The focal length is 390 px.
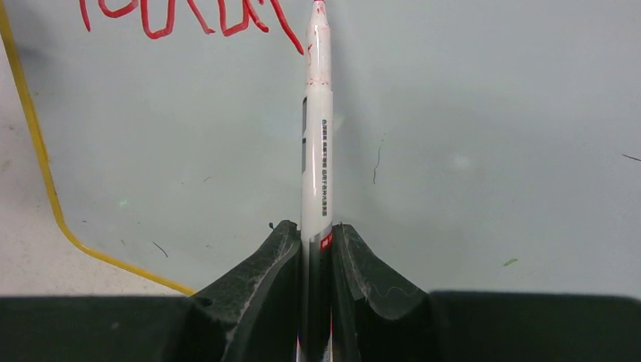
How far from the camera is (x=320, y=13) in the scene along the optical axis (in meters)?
0.130

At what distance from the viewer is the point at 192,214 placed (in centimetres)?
22.0

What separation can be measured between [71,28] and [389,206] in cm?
16.6

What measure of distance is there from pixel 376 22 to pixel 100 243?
0.758ft

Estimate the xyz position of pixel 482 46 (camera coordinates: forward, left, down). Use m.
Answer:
(0.132, -0.056, -0.046)

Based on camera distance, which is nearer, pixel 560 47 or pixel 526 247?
pixel 560 47

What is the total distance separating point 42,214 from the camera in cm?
29.8

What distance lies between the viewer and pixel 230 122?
0.178 metres

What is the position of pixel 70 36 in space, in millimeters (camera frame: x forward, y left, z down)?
(176, 114, -66)

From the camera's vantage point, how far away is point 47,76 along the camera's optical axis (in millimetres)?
193

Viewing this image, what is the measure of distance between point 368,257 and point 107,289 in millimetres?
254

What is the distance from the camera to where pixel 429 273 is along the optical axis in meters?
0.196

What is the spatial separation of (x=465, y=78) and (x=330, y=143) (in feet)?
0.193

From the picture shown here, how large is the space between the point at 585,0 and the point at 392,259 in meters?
0.133

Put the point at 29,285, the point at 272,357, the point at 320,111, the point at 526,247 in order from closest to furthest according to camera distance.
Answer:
the point at 272,357, the point at 320,111, the point at 526,247, the point at 29,285

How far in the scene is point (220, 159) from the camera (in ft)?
0.630

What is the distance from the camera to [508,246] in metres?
0.174

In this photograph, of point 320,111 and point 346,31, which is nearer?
point 320,111

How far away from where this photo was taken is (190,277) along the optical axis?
25.4 centimetres

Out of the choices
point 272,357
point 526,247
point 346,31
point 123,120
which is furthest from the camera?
point 123,120

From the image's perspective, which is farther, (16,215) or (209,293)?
(16,215)

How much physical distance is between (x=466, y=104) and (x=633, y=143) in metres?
0.060

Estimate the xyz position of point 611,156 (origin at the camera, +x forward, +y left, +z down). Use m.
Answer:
(0.141, -0.107, -0.009)
